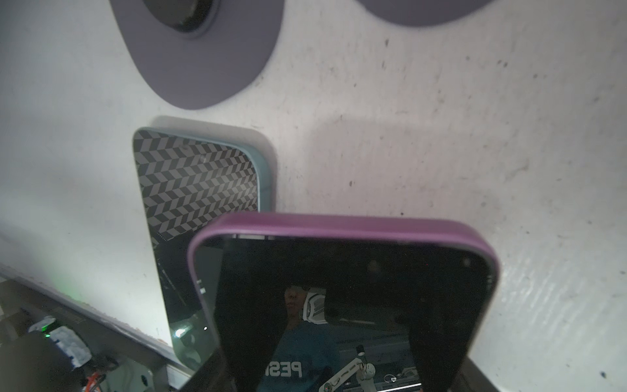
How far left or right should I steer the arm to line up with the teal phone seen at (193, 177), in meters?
Left by 0.065 m
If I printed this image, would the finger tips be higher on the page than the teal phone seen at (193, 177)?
No
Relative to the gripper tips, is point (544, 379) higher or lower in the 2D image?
Lower
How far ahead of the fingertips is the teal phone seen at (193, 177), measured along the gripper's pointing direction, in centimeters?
3.5 cm
